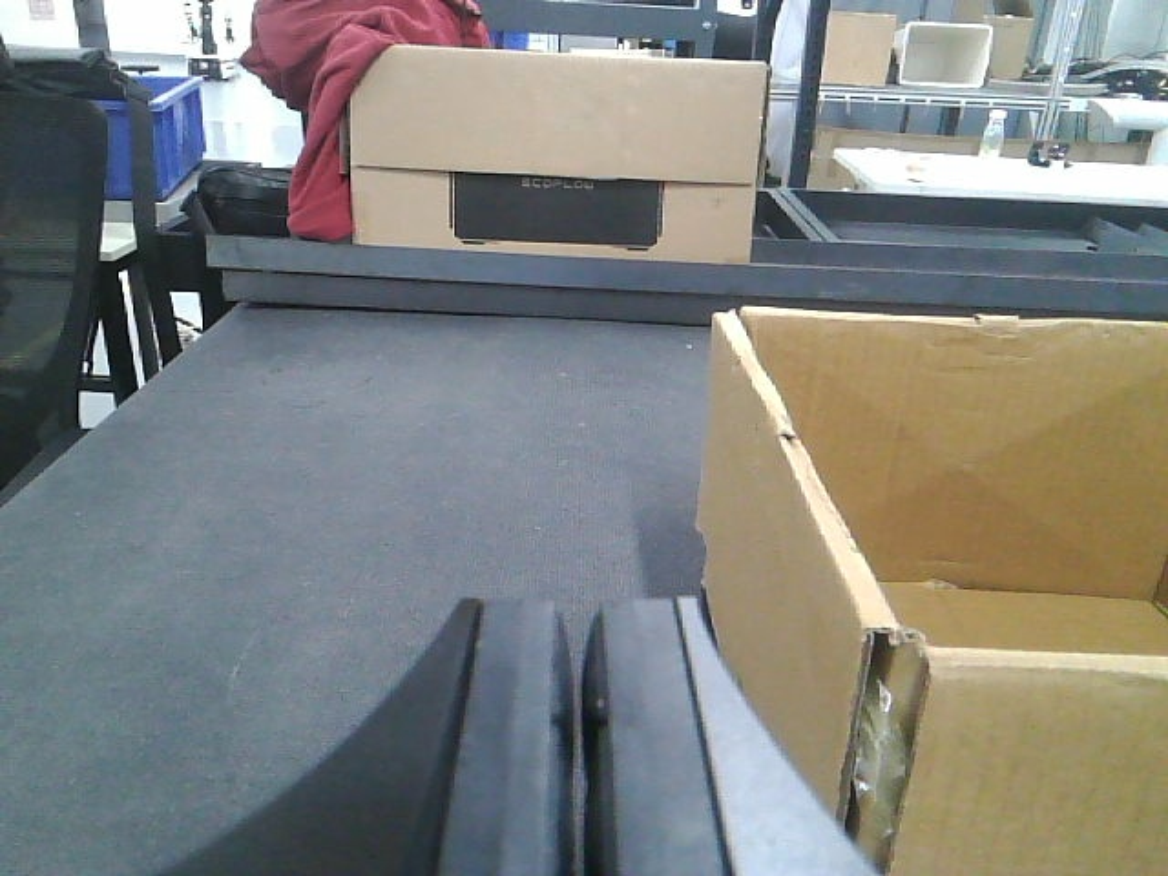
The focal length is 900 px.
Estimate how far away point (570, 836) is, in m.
0.071
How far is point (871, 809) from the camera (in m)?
0.266
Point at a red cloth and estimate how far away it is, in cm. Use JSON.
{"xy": [314, 46], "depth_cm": 97.3}
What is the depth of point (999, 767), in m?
0.257
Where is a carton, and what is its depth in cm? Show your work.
Location: (480, 150)
Endpoints: (348, 143), (759, 163)
Size in pixels = sqrt((759 - 348)**2 + (163 - 143)**2) = 411 px
Real size ~ 44.5 cm
Distance = focal length * real size / size in pixels = 900 * 44.5 / 411 = 97.4 cm
